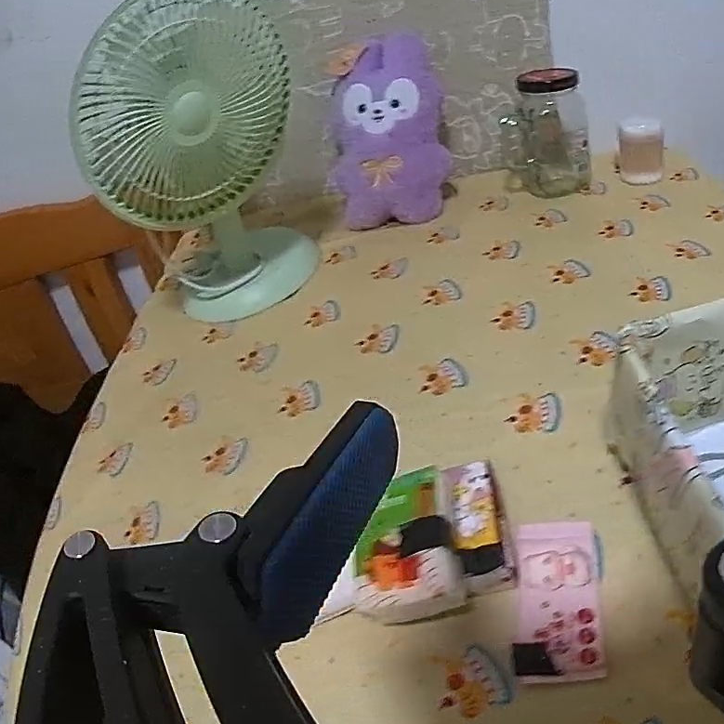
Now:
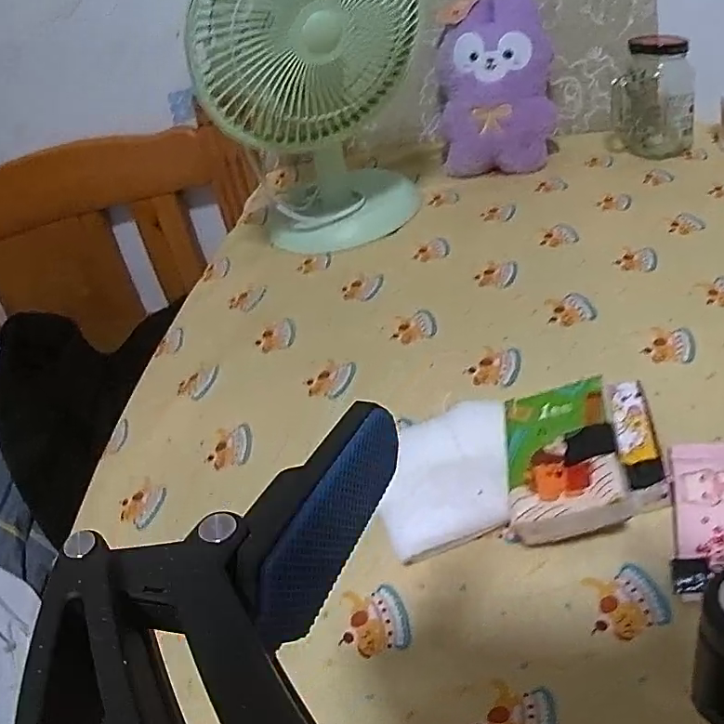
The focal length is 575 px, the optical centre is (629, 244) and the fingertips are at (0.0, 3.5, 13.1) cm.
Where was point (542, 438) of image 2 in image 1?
[380, 528]
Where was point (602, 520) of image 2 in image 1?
[439, 607]
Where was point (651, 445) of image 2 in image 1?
[492, 530]
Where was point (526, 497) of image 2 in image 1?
[367, 585]
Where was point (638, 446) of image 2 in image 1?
[480, 531]
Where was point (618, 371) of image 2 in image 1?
[478, 444]
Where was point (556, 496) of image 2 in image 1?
[390, 586]
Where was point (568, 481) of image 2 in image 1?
[401, 572]
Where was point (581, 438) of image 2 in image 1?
[414, 529]
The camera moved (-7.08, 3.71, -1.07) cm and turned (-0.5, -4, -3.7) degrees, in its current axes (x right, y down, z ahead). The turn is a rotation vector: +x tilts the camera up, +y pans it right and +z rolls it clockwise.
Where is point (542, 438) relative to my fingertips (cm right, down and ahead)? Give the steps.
In image 1: (380, 528)
Lens distortion: too large to triangulate
Estimated depth ≈ 25.1 cm
Right of the camera ≈ -4.0 cm
Down from the camera ≈ 8.9 cm
Offset = (right, down, depth) − fingertips = (-4.0, 8.9, 25.1) − (0.0, 3.5, 13.1) = (-4.0, 5.4, 12.0) cm
Between the fingers? no
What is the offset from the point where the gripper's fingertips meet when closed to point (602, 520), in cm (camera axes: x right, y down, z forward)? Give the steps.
In image 1: (439, 607)
Lens distortion: too large to triangulate
Estimated depth ≈ 22.6 cm
Right of the camera ≈ -1.2 cm
Down from the camera ≈ 11.9 cm
Offset = (right, down, depth) − fingertips = (-1.2, 11.9, 22.6) − (0.0, 3.5, 13.1) = (-1.2, 8.4, 9.5) cm
Between the fingers? no
